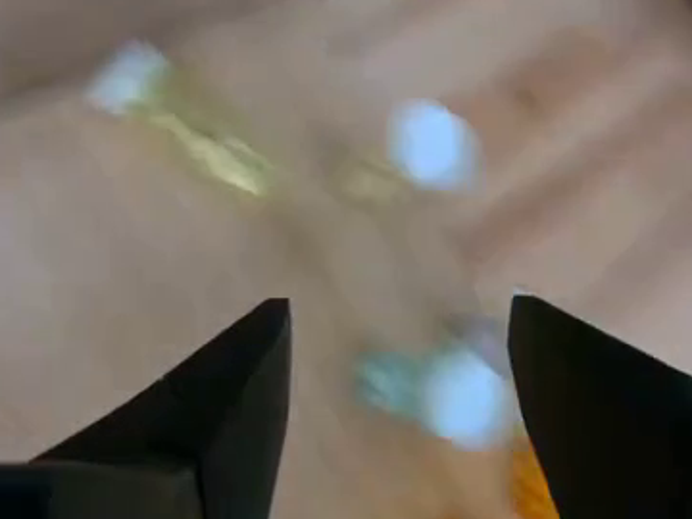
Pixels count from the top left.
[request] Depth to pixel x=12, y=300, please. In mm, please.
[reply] Around 201 millimeters.
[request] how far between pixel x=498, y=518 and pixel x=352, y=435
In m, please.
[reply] It's about 0.079 meters.
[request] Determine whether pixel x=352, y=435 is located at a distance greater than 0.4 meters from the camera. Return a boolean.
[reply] false
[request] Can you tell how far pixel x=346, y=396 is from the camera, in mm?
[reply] Pixel x=346, y=396 sits about 246 millimeters away.
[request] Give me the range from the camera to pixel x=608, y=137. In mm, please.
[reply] 375 millimeters or so.
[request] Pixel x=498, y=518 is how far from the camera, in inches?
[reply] Roughly 10.6 inches.
